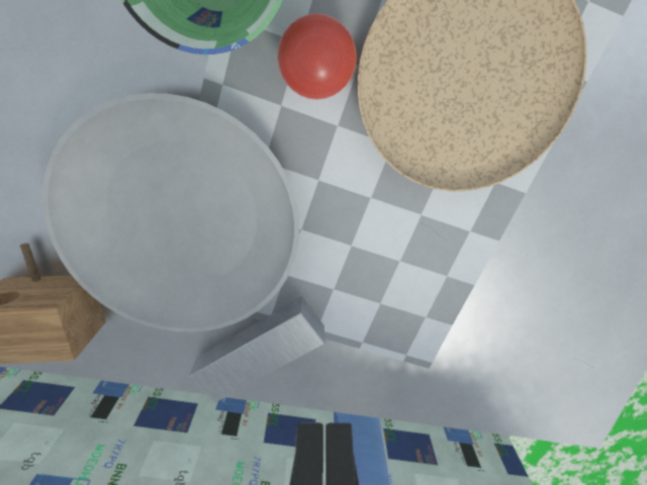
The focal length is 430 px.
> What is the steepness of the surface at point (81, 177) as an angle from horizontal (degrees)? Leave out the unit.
30
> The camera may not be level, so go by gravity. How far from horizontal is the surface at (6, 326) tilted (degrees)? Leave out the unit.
0
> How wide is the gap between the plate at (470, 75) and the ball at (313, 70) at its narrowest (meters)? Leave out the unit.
0.007
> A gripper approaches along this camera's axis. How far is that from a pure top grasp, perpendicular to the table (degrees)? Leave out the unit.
23
